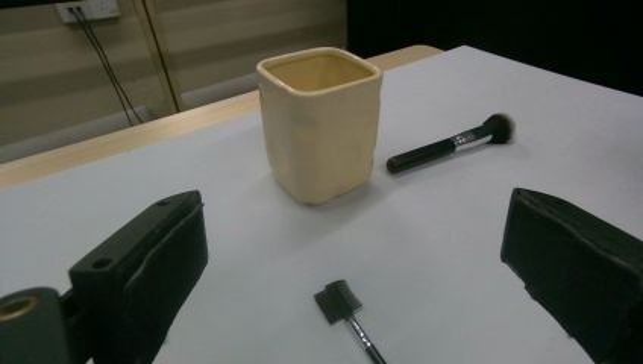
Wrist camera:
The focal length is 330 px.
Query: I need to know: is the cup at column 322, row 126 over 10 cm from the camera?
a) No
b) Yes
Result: b) Yes
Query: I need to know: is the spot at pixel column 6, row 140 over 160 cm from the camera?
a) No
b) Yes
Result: a) No
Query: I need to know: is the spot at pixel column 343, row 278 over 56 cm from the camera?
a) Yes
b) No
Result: b) No
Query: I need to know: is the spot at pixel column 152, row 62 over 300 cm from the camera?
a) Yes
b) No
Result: b) No
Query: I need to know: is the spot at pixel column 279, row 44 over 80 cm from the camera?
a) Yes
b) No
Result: a) Yes
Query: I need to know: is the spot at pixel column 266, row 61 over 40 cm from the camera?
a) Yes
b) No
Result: b) No
